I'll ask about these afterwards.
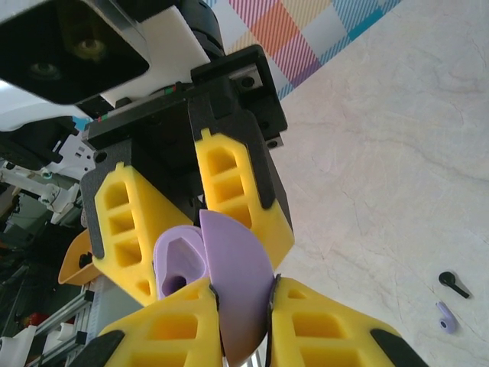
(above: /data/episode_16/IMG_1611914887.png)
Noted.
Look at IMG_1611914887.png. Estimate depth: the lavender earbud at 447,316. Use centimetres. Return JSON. {"estimate_cm": 32.3}
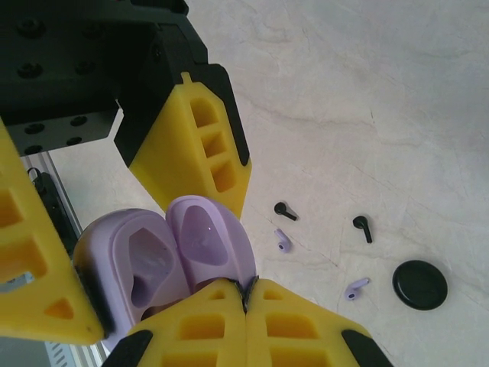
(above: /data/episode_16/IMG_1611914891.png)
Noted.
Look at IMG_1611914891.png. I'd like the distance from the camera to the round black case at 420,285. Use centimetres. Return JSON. {"estimate_cm": 30.1}
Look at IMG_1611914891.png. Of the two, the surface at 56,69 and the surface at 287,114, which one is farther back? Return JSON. {"estimate": "surface at 287,114"}
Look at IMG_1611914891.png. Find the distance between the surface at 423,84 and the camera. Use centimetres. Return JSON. {"estimate_cm": 38.5}
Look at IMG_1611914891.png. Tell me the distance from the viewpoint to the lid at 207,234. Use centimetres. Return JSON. {"estimate_cm": 9.1}
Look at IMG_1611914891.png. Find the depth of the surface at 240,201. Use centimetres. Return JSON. {"estimate_cm": 11.2}
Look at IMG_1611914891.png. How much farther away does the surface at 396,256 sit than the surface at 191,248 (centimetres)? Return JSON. {"estimate_cm": 24.1}
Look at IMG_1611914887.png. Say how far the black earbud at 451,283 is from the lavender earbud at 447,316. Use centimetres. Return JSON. {"estimate_cm": 3.5}
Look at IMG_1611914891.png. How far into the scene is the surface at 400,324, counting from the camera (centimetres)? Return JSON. {"estimate_cm": 31.2}
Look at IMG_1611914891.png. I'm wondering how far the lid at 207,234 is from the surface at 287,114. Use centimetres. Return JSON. {"estimate_cm": 37.5}
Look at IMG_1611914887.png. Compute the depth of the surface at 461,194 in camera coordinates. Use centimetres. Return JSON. {"estimate_cm": 37.6}
